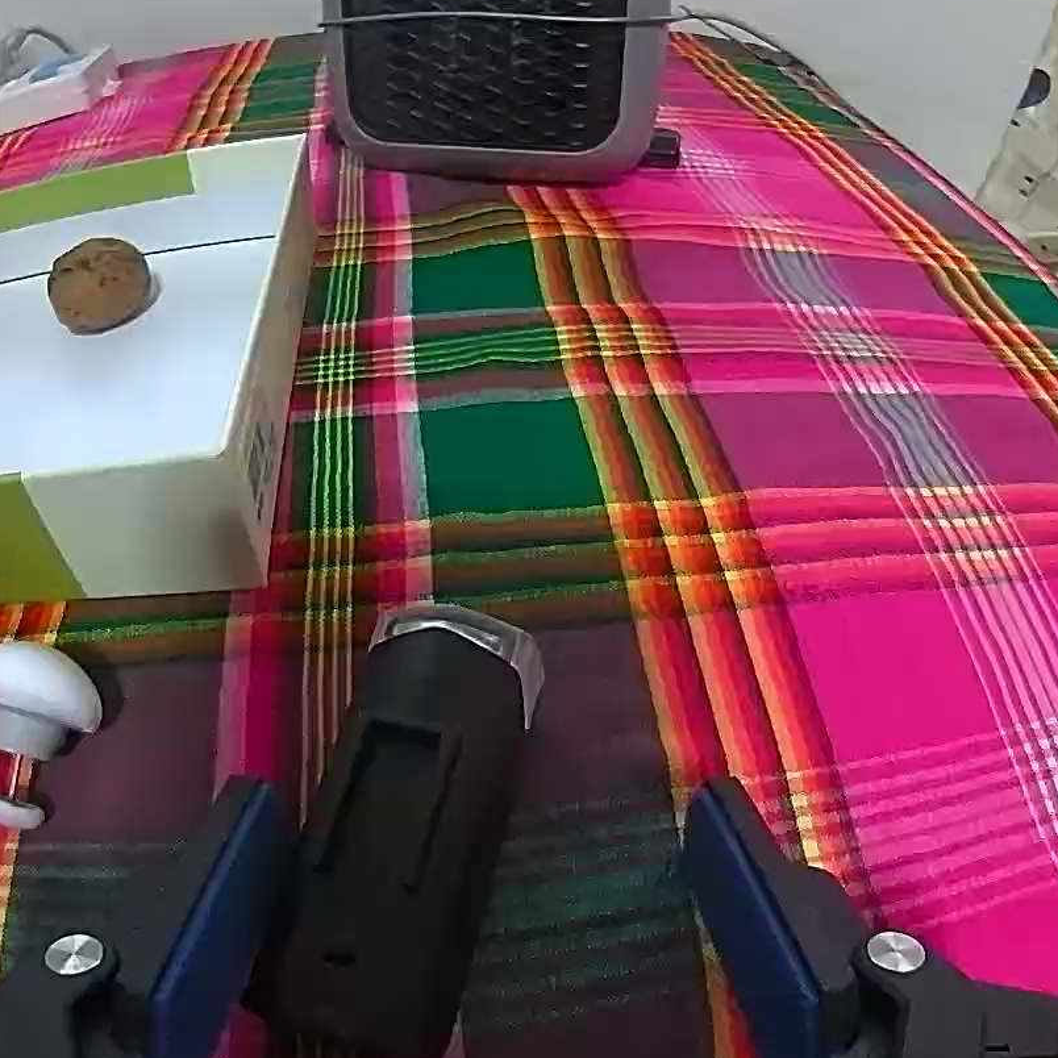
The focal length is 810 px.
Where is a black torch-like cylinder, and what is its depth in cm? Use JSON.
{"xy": [411, 840], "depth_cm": 10.4}
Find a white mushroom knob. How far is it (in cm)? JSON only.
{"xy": [29, 702], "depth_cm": 11.4}
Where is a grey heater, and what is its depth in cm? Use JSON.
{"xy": [499, 4], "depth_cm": 20.8}
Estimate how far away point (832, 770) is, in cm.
12.7
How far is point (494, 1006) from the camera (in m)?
0.11
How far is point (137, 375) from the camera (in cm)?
19.2
